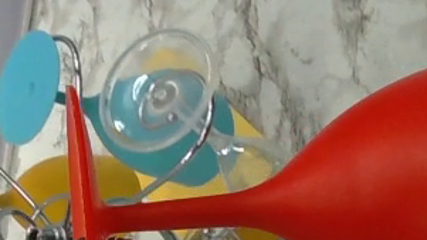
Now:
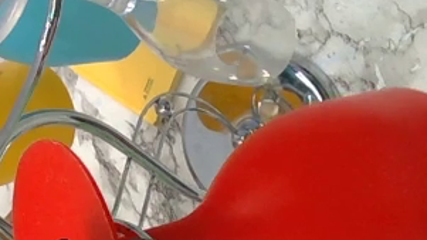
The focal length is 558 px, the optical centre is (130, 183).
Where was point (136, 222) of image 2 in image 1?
out of view
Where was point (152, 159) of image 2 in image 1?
out of view
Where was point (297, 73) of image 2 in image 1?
hidden
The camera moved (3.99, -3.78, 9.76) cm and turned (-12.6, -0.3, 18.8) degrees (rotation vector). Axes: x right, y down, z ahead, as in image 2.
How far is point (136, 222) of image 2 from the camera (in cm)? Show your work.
In image 1: out of view, so can't triangulate
Depth ≈ 58.8 cm
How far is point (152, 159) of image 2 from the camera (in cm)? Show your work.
In image 1: out of view, so can't triangulate
Depth ≈ 35.6 cm
